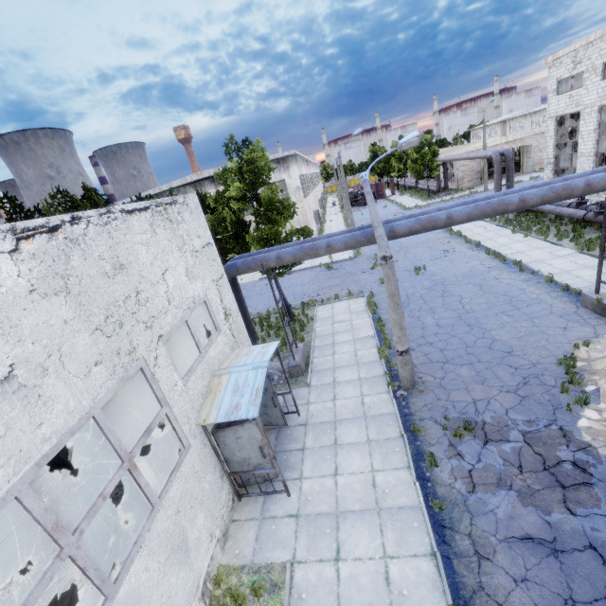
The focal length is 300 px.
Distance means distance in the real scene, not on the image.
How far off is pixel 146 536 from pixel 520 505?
24.8 feet

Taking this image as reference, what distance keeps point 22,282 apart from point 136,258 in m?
2.42

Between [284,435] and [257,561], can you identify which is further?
[284,435]

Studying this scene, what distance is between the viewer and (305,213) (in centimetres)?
3152

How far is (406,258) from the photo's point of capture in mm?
23547

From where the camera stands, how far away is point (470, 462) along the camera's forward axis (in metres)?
7.67

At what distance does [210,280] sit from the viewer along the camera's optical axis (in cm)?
952

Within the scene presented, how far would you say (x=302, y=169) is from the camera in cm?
3703

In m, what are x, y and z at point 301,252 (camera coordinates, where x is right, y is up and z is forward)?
(-0.05, 1.82, 10.90)

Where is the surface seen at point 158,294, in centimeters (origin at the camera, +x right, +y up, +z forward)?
(-327, 18, 686)

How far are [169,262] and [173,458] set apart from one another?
699cm

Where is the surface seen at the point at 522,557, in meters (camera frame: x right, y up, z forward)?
(4.21, -4.88, 5.82)

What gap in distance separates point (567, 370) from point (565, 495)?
4248mm

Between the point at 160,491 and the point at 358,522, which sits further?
the point at 358,522

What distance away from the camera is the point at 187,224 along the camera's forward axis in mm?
8812

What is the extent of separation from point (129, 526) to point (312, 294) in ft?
51.1

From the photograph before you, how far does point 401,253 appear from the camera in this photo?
81.8ft

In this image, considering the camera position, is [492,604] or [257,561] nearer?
[492,604]

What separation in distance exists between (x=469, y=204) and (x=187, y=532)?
1251 cm

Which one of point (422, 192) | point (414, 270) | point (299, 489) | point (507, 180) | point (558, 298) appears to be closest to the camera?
point (299, 489)

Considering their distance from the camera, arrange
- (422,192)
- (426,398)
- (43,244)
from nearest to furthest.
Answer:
(43,244)
(426,398)
(422,192)

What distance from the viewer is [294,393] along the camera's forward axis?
39.4ft

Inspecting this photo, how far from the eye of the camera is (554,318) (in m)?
12.2
